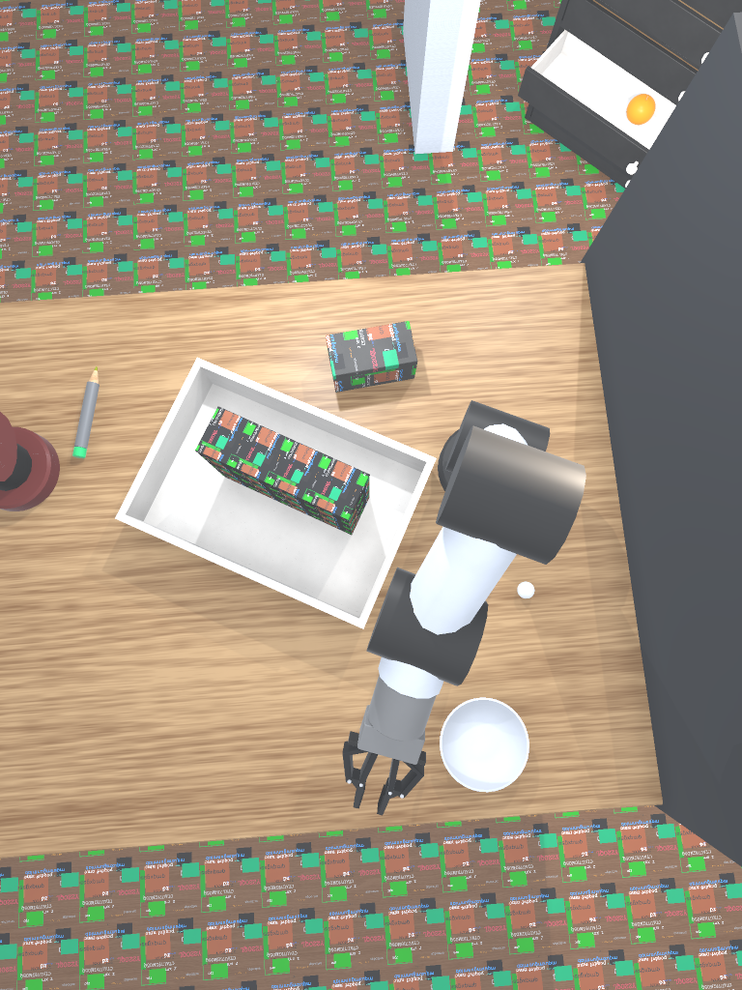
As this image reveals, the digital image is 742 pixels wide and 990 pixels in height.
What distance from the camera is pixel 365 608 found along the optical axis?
859mm

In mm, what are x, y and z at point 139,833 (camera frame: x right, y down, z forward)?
(-324, 473, 879)

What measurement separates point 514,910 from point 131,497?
1417mm

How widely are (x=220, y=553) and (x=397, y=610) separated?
37.6 cm

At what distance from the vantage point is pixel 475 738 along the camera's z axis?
89.8 cm

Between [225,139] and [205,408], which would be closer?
[205,408]

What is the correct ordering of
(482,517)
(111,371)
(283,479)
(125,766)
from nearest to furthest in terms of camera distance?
(482,517), (283,479), (125,766), (111,371)

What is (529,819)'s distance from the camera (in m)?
1.603

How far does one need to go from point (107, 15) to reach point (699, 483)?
2.339 metres

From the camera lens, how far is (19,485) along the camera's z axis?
0.928 m

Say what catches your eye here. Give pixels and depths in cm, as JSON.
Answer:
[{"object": "ball", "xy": [526, 590], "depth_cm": 91.4}]

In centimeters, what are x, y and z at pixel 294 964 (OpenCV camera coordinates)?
(-18.9, 115.2, 154.4)

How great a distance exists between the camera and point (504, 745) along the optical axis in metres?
0.895

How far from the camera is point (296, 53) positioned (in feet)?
6.539

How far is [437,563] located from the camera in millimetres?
633

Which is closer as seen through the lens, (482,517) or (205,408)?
(482,517)

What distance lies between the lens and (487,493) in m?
0.550

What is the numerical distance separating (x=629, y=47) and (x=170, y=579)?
5.430 feet
